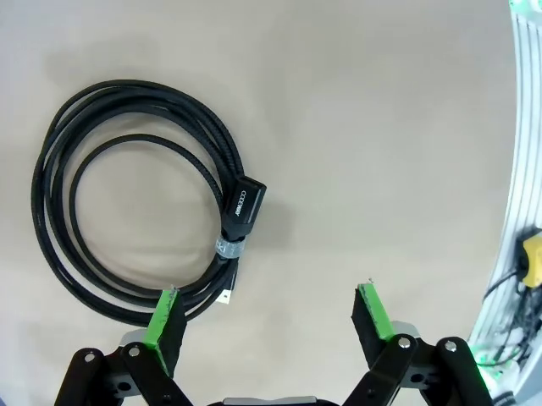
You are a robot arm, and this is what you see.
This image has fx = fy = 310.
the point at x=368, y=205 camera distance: 200mm
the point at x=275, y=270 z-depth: 207mm
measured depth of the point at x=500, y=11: 163mm
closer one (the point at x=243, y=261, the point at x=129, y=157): the point at x=129, y=157
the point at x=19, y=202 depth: 173mm
